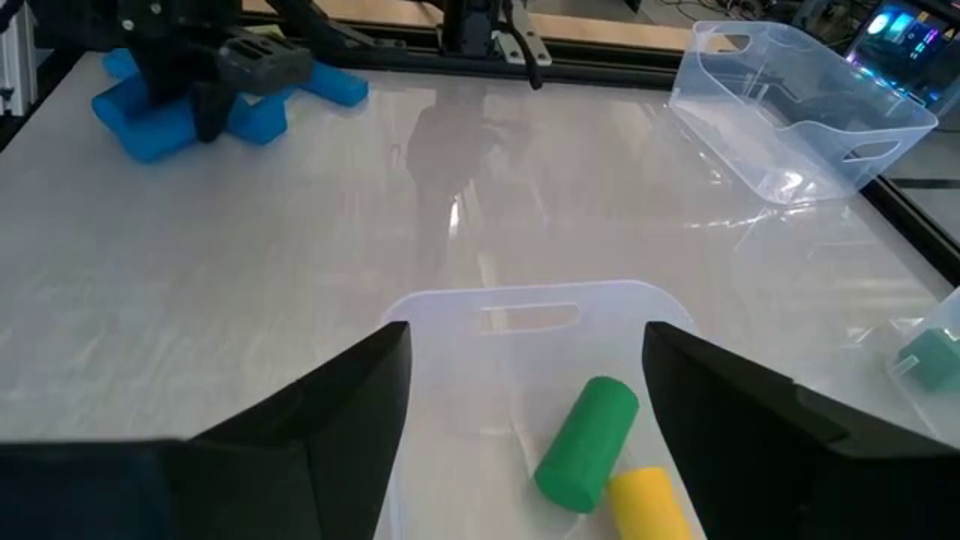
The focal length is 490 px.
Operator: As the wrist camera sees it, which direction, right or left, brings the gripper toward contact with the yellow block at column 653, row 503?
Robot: Right.
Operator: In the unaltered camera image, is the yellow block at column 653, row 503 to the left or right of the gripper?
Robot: Right.
